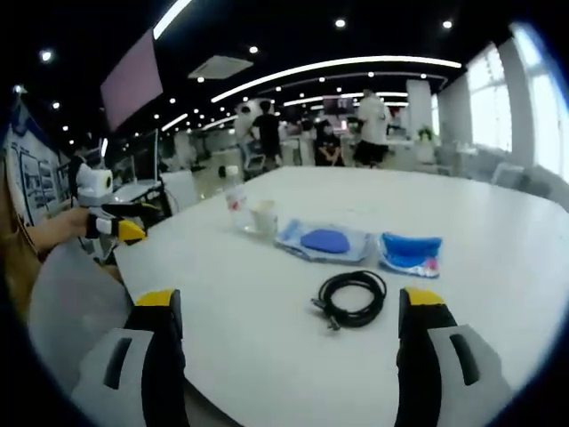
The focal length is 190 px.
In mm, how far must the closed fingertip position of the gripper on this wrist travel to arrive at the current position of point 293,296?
173

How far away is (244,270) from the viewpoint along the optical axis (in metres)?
0.35

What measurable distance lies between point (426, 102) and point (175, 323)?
233.65 inches

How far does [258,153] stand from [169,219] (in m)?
2.77

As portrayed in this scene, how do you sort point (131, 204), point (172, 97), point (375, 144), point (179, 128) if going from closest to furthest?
point (131, 204), point (375, 144), point (172, 97), point (179, 128)

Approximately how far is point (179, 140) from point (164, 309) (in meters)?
5.60

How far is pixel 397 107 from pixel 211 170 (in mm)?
5640

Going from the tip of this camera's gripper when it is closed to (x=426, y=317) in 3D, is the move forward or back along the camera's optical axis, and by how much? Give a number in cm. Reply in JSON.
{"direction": "back", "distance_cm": 6.8}

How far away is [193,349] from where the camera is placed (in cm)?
18.6

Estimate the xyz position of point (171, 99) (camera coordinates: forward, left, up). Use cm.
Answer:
(350.2, 298.5, 281.7)

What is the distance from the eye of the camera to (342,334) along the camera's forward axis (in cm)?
20.1

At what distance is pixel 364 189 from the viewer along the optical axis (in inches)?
27.44

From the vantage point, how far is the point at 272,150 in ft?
10.44

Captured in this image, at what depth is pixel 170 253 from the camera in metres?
0.43

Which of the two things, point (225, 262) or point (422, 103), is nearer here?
point (225, 262)

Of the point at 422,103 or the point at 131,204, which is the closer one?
the point at 131,204

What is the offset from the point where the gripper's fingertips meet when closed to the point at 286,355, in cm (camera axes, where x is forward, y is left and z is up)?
(5.6, 1.4, -12.5)

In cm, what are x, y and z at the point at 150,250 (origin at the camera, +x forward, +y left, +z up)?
(44.4, 41.1, -12.1)

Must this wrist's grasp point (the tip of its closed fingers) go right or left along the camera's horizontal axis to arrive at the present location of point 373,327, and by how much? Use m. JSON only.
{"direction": "right", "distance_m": 0.104}

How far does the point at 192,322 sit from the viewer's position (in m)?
0.23

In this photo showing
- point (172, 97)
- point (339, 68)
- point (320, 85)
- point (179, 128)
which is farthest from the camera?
point (320, 85)

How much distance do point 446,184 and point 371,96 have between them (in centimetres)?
209.0

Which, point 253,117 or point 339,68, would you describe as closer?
point 253,117

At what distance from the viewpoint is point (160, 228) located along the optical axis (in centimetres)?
58.5

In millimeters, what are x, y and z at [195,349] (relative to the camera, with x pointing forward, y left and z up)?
(187, 131, -195)

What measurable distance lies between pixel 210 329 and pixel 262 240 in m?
0.26

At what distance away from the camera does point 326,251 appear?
371 millimetres
